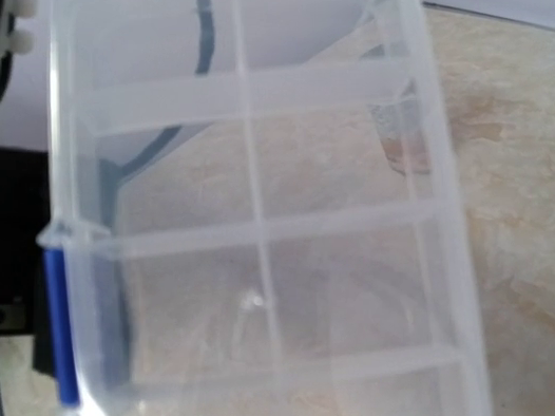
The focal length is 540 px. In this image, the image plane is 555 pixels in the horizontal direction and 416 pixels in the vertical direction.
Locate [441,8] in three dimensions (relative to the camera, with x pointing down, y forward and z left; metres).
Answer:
(-0.285, 0.726, -0.233)

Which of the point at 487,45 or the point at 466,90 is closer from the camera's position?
the point at 466,90

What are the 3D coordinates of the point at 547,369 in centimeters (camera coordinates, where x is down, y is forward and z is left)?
(9.6, 29.4, -16.2)

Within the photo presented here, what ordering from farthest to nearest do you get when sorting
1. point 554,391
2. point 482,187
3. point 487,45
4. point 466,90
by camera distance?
point 487,45
point 466,90
point 482,187
point 554,391

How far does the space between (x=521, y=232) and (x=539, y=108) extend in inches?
6.43

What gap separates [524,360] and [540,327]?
0.026m

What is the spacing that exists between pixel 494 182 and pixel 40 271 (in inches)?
14.51

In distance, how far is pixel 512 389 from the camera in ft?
0.966

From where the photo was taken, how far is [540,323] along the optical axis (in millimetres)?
318

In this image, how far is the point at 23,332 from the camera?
0.174 m

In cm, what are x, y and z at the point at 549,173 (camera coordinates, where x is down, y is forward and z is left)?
(-2.9, 40.9, -22.1)

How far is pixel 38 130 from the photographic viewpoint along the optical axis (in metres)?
0.664

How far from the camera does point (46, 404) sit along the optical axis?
1.422 ft

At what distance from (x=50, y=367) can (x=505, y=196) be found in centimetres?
36.7

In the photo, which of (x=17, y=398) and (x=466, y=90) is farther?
(x=466, y=90)

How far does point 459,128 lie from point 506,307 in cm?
21.7

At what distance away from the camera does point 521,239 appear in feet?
1.225

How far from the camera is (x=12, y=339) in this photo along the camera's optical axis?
524 millimetres

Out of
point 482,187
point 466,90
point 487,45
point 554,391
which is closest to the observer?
point 554,391

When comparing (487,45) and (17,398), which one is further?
(487,45)

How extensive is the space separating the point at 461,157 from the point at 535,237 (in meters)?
0.119

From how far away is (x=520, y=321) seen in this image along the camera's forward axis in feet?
1.067

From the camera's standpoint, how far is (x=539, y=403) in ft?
0.920
